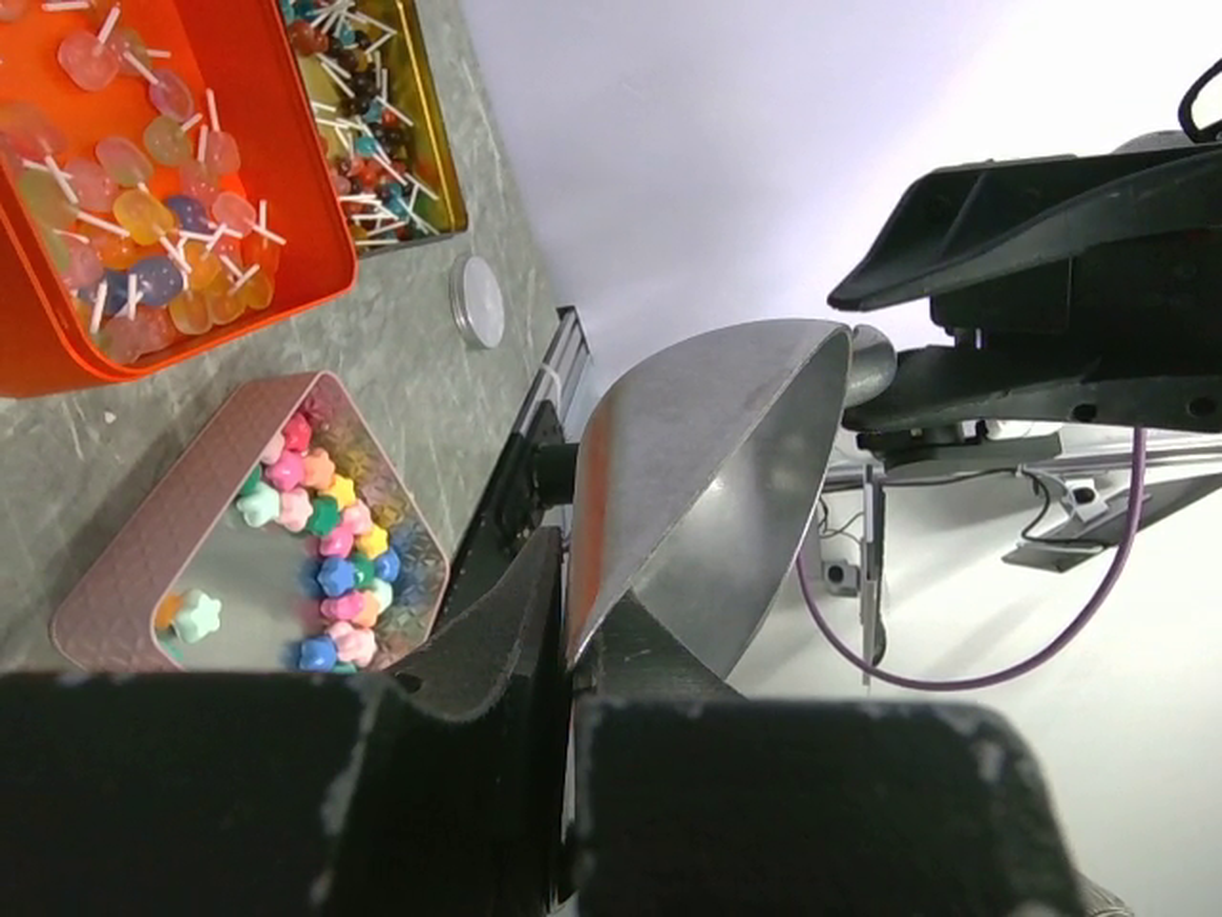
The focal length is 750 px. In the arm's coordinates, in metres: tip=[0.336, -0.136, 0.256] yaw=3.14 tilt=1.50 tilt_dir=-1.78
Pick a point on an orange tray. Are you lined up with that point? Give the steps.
Orange tray: at (226, 46)
Spot straight below the gripper: left of the image
Gap right in the image ≈ 0.031 m
Gap up in the image ≈ 0.305 m
Image right, in the arm's axes = (cos(yaw), sin(yaw)) = (cos(3.14), sin(3.14)) = (-1.000, 0.002)
Image up, in the arm's axes = (-sin(yaw), cos(yaw)) = (-0.002, -1.000)
Move = gap right × image right + gap up × image up = 0.031 × (-1.000, 0.002) + 0.305 × (-0.002, -1.000) = (-0.032, -0.305) m
Target = tip + move = (0.336, -0.136) + (-0.032, -0.305) = (0.304, -0.441) m
Distance to move = √((-0.032)² + (-0.305)²) = 0.307 m
Lined up (within 0.02 m)? 0.307 ≥ 0.02, so no
